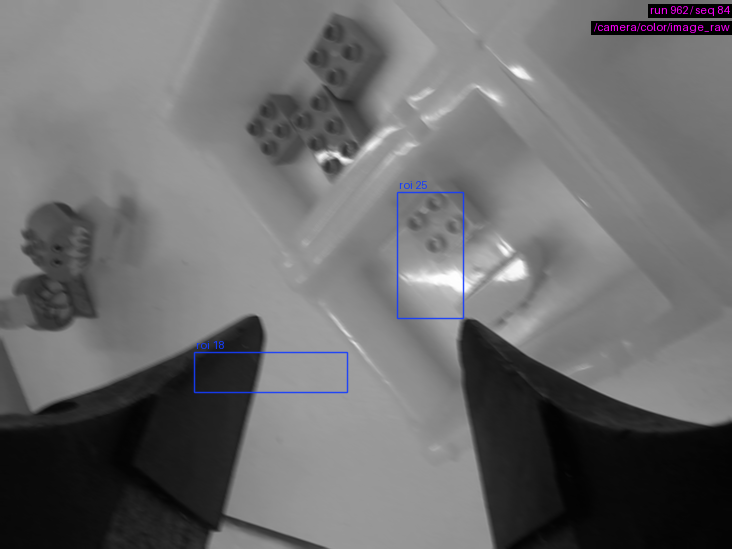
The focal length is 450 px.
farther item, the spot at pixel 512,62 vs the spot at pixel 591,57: spot at pixel 591,57
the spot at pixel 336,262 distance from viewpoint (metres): 0.22
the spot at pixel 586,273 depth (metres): 0.22
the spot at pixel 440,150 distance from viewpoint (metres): 0.19
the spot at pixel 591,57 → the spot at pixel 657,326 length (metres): 0.13
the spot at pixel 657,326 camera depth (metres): 0.15
